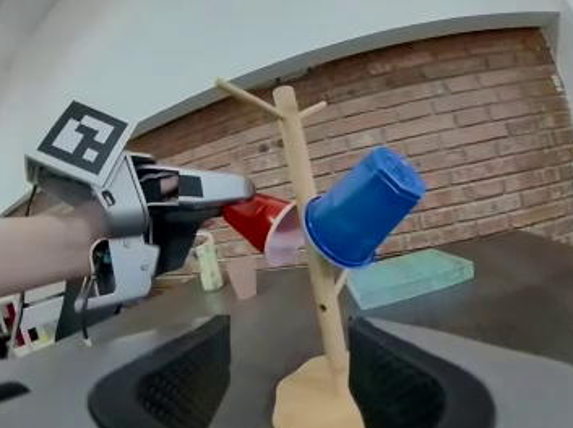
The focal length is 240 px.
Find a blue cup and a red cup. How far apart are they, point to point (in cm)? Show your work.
Blue cup: at (353, 219), depth ≈ 16.9 cm
Red cup: at (270, 221), depth ≈ 22.4 cm
Offset across the image ≈ 6.2 cm
Depth offset = 22.4 − 16.9 = 5.5 cm
Distance = √(offset across the image² + depth offset²) = √(6.2² + 5.5²) = 8.3 cm
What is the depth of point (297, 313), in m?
0.476
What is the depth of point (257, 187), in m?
0.892
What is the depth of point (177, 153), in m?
1.010
